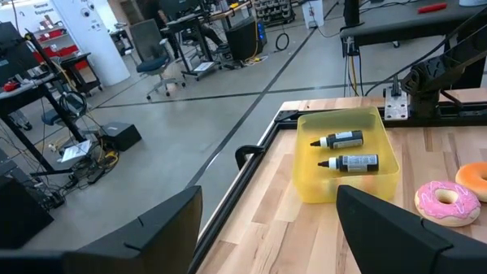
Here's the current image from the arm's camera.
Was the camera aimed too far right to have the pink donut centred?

no

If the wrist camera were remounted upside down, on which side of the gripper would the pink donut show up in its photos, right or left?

left

